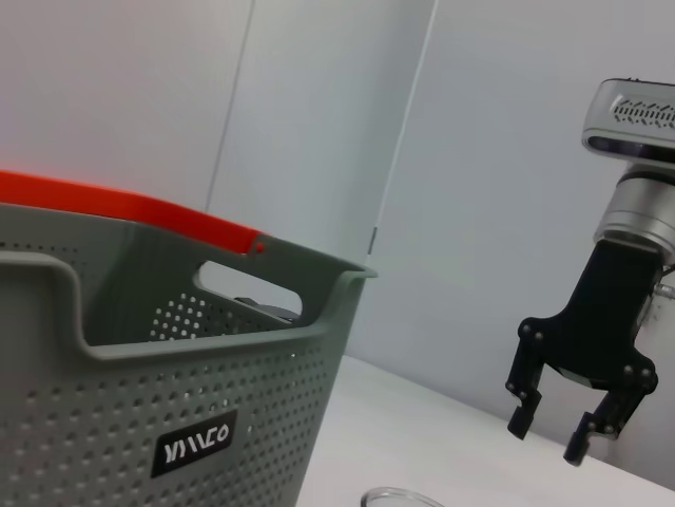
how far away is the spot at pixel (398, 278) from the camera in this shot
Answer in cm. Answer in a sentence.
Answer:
Along the camera's viewing axis, the spot at pixel (398, 278) is 98.2 centimeters out.
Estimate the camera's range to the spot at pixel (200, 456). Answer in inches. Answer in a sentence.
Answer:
The spot at pixel (200, 456) has a depth from the camera of 13.0 inches.
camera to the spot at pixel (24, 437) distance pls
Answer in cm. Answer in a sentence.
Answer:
The spot at pixel (24, 437) lies at roughly 24.1 centimeters from the camera.
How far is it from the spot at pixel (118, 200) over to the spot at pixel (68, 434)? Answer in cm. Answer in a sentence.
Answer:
As the crow flies, the spot at pixel (118, 200) to the spot at pixel (68, 434) is 33.2 centimeters.
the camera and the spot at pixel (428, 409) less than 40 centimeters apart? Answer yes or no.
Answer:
no
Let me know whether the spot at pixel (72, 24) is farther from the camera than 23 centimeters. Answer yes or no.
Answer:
yes
